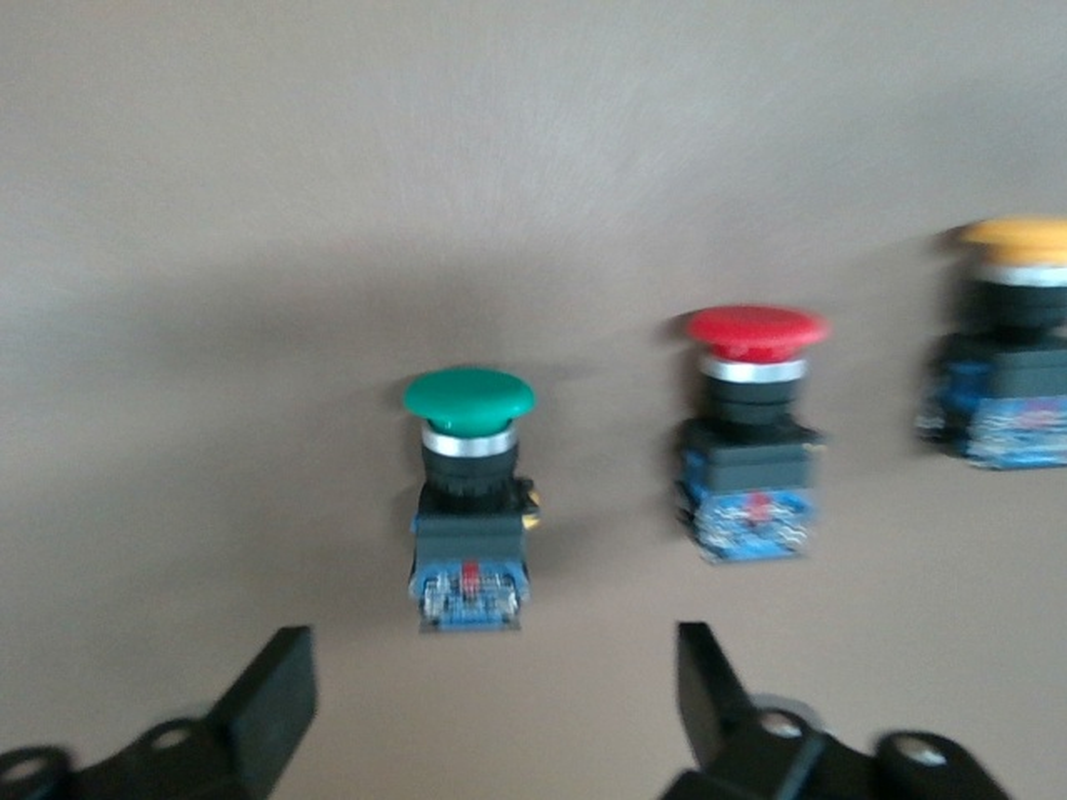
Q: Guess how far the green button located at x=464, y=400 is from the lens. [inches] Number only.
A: 7.2
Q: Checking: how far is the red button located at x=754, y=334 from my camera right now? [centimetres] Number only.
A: 18.4
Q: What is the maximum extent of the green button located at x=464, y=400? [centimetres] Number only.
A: 3.6
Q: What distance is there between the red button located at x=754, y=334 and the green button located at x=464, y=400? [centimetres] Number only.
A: 8.5
